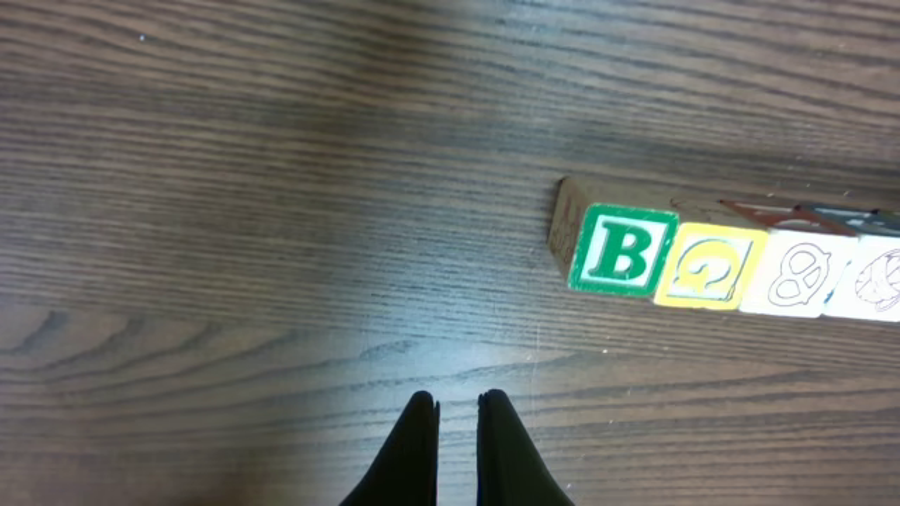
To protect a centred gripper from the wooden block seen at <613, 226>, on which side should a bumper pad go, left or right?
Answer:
Right.
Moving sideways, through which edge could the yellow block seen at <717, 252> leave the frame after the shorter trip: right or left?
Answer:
Right.
